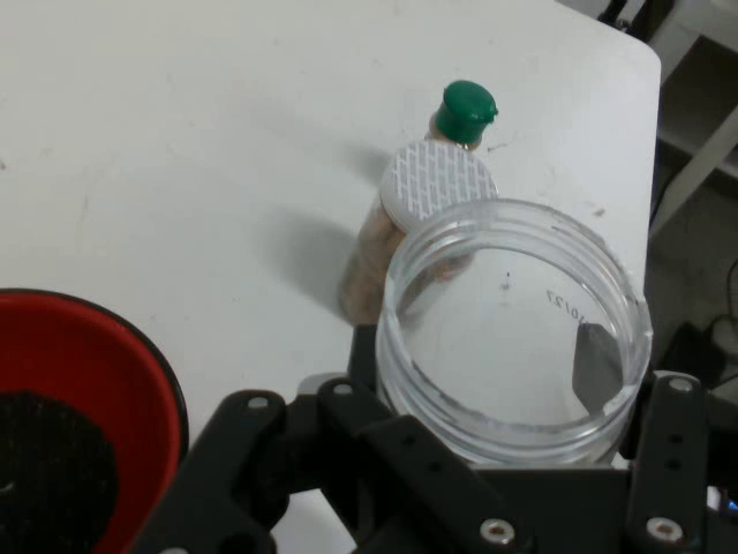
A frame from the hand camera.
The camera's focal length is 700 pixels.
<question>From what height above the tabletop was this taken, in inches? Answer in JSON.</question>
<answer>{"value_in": 15.0}</answer>
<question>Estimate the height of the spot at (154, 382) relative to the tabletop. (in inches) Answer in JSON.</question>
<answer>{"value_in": 2.3}</answer>
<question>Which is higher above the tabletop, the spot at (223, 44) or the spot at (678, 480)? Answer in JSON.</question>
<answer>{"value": "spot at (678, 480)"}</answer>
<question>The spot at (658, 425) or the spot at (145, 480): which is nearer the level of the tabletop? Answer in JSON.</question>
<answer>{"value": "spot at (145, 480)"}</answer>
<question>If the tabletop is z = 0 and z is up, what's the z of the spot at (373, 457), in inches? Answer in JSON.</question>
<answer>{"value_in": 10.8}</answer>
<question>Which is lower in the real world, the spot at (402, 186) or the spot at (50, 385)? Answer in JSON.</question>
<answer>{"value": "spot at (50, 385)"}</answer>
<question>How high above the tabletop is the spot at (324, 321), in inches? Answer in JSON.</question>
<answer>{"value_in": 0.0}</answer>
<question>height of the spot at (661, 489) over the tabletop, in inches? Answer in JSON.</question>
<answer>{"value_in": 11.5}</answer>
